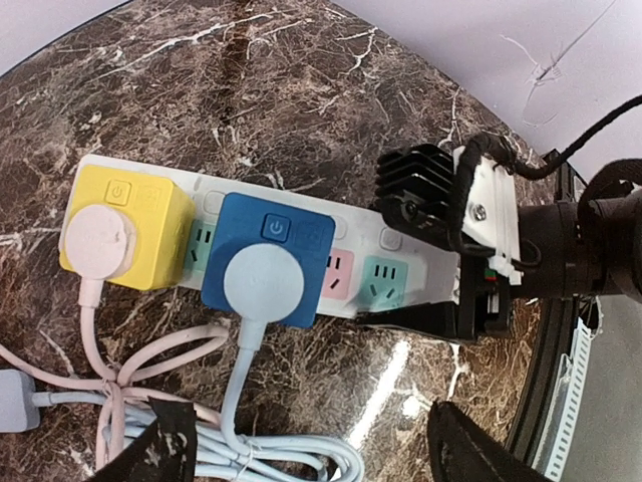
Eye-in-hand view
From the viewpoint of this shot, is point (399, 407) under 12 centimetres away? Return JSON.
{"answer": false}
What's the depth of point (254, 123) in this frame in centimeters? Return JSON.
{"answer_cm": 33.6}
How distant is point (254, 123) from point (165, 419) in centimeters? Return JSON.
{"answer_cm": 31.1}
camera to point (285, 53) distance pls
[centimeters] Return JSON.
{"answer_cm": 39.9}
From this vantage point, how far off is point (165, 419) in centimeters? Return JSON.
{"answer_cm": 7.4}
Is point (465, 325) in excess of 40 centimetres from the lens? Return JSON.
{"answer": false}
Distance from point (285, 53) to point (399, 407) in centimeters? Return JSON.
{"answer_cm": 42.1}
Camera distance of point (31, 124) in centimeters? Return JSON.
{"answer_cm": 25.6}
